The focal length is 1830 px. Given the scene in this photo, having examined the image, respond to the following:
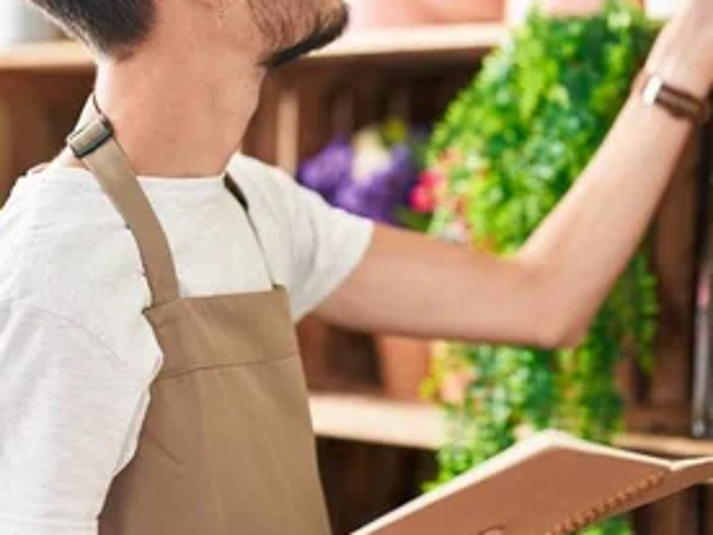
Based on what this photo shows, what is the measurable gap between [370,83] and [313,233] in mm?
684

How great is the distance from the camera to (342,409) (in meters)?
2.24

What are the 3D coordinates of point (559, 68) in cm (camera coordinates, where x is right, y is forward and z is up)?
(22, 195, 21)

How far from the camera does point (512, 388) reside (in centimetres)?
198

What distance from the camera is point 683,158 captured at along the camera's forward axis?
201 cm

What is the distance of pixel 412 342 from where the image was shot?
2.29 metres

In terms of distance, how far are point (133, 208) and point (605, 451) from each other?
1.71 feet

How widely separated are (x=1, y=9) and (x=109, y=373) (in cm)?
128

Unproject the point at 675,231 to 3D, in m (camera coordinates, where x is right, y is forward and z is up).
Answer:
(0.35, 2.02, 0.04)

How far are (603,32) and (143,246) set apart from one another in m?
0.63

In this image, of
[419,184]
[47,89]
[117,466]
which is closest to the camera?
[117,466]

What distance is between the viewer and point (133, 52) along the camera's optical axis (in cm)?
165

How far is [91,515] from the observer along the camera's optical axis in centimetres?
149

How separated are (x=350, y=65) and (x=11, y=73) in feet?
1.95

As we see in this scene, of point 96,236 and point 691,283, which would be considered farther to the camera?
point 691,283

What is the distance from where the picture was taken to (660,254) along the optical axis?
2020 mm

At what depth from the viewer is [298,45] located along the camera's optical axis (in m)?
1.67

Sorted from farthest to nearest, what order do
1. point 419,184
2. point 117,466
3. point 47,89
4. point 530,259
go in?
point 47,89 → point 419,184 → point 530,259 → point 117,466

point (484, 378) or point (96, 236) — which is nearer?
point (96, 236)

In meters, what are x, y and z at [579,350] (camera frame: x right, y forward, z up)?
(0.24, 1.96, -0.09)

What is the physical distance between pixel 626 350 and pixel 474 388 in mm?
174

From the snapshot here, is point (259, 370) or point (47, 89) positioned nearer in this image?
point (259, 370)

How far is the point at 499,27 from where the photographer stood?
2.09m
